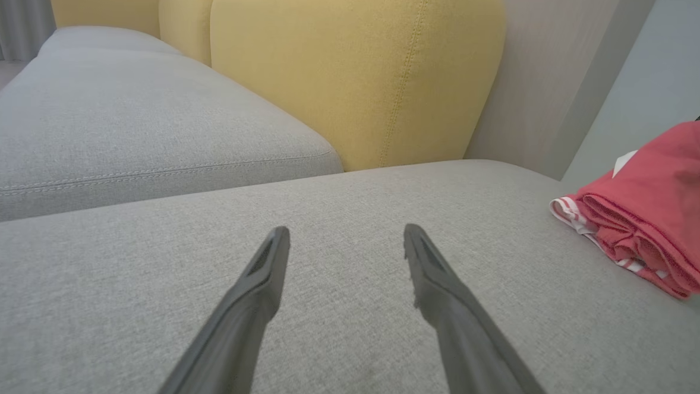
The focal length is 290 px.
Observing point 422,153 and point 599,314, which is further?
point 422,153

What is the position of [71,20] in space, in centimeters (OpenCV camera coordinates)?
(-186.6, -119.0, 184.5)

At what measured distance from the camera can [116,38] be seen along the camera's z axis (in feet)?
4.59

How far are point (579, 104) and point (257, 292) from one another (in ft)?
2.43

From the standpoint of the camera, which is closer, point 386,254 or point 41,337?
point 41,337

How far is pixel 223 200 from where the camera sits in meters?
0.26

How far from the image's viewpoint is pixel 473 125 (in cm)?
68.1

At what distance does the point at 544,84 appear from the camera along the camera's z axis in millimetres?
595

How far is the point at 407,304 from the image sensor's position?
17.0 cm

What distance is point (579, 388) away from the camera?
0.469 ft

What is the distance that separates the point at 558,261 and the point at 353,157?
1.372 ft

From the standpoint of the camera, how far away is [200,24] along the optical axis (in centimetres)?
126.9

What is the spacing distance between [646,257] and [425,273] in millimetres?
295

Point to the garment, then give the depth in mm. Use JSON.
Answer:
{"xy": [659, 220], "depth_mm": 246}

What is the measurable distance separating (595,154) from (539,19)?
0.35m

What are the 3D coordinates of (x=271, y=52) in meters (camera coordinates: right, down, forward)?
(-0.217, -0.399, 0.809)

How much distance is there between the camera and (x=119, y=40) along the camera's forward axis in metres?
1.39

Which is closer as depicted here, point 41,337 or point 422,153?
point 41,337
